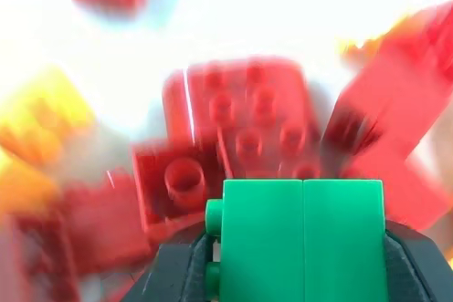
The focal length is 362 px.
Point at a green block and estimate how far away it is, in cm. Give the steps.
Location: (299, 245)
Edge pixels: (221, 248), (302, 247)
Span in pixels = sqrt((302 - 221)^2 + (248 - 247)^2) = 81 px
Actual span: about 1.9 cm
Depth = focal length * actual span / span in pixels = 362 * 1.9 / 81 = 8.5 cm
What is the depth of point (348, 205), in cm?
8.9
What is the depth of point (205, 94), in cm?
12.3
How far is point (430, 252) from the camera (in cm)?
7.6
